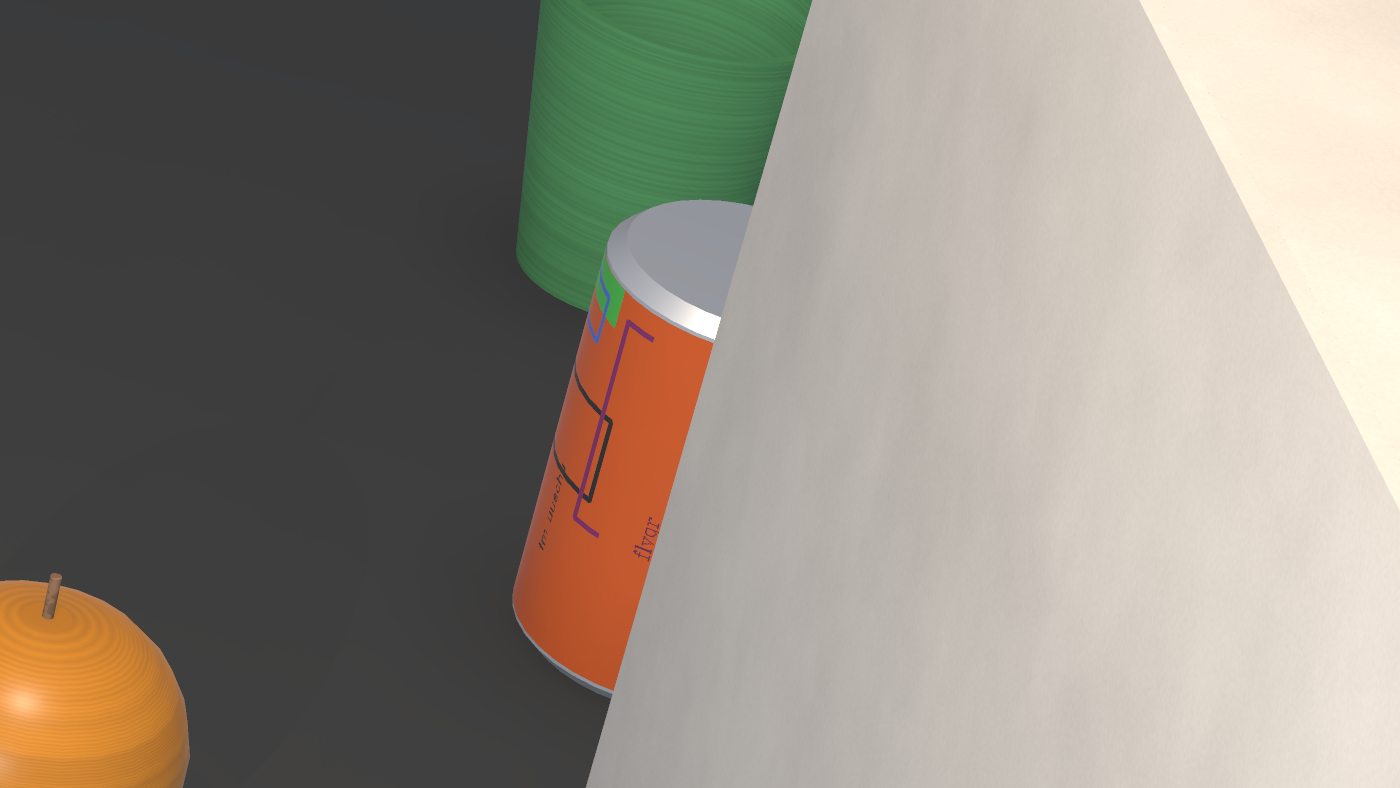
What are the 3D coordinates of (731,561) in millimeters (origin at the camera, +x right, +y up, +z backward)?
(7, -35, -892)

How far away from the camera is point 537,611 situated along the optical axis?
1071mm

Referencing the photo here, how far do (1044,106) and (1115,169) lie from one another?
1.74 inches

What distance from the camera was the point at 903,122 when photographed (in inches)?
32.12

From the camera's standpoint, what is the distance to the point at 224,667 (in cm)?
103.8

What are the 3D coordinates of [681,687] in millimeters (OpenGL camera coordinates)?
(-4, -62, -918)

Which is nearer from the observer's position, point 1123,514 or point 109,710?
point 1123,514

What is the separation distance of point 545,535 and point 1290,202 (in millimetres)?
453

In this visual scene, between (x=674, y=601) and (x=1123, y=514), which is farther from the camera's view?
(x=674, y=601)

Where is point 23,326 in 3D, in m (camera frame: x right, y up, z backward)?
(-0.182, 0.018, -1.156)

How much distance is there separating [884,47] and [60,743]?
0.747 ft

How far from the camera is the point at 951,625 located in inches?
29.07

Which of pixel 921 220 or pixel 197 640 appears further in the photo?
pixel 197 640

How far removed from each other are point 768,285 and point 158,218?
0.374m

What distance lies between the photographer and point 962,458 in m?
0.747

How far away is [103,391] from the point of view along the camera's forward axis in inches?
44.77

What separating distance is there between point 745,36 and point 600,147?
0.076 meters

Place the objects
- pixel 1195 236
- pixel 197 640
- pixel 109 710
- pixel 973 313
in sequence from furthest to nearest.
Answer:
1. pixel 197 640
2. pixel 109 710
3. pixel 973 313
4. pixel 1195 236

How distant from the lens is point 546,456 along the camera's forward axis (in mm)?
1166

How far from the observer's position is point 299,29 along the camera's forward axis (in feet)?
4.476

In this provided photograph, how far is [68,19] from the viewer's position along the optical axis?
1.329 m

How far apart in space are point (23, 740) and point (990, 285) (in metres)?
0.258

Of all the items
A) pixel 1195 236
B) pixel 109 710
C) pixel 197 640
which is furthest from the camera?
pixel 197 640
